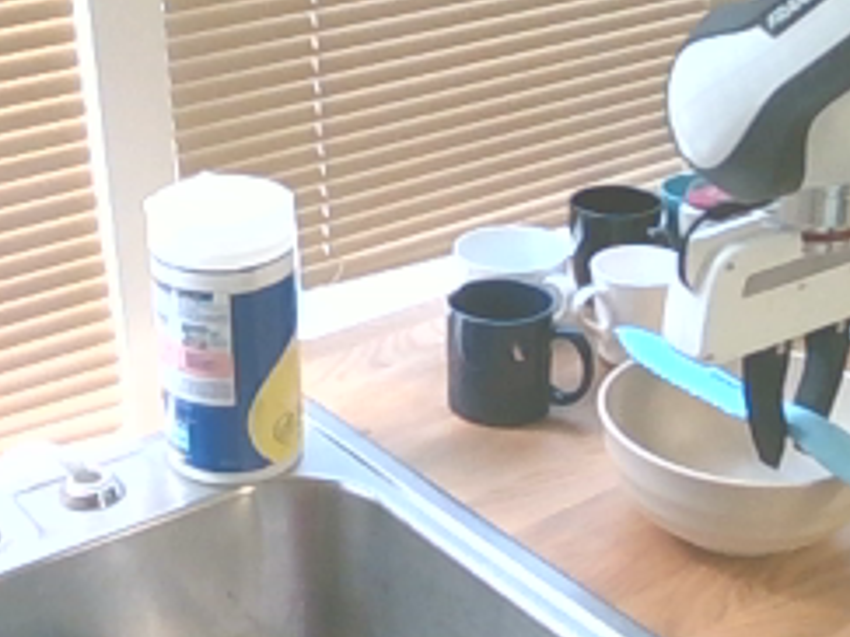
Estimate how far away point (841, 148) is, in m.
0.665
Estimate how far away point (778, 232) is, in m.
0.801
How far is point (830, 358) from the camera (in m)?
0.871
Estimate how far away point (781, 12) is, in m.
0.620
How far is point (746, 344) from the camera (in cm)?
81.9
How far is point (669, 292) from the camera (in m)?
0.813
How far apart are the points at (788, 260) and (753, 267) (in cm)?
2.8
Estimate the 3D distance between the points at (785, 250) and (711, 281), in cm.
5.6
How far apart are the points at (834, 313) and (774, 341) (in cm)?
4.2
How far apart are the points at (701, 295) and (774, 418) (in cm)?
12.7
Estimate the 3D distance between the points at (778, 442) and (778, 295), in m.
0.111
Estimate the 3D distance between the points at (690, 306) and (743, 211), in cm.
6.2
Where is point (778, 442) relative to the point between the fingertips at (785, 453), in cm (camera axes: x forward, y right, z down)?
-2.5, -1.4, -1.0
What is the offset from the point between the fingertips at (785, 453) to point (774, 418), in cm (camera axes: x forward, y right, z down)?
-3.5, -1.9, -2.6
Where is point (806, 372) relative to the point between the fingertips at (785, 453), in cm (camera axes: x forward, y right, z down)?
-1.0, 1.0, -5.3
